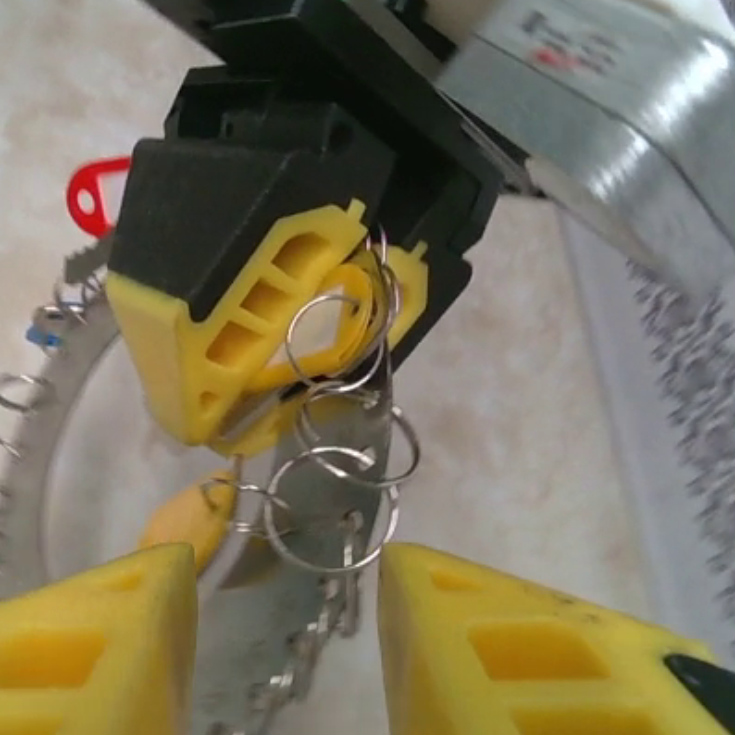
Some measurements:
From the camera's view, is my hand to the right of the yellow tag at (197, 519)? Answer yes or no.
Yes

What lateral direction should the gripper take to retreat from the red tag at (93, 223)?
Right

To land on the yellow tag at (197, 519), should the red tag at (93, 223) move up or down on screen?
Down

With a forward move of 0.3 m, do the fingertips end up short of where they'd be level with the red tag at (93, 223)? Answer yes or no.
No

